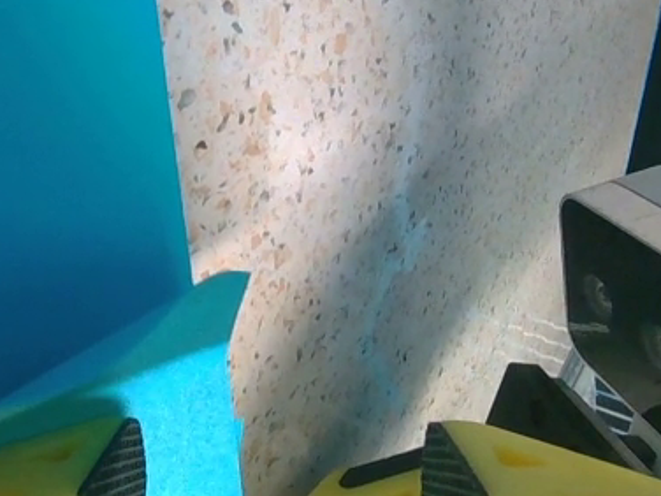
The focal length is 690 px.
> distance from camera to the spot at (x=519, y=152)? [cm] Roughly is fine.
25cm, roughly.
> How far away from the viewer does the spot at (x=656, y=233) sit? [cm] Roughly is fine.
Roughly 12cm from the viewpoint.
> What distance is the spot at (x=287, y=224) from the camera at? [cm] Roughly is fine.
About 13cm from the camera.
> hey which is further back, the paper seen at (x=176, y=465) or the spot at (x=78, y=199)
The paper seen at (x=176, y=465) is further.
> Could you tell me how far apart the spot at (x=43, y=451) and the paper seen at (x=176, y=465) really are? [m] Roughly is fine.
About 0.03m, straight-line.
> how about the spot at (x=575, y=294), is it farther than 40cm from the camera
no
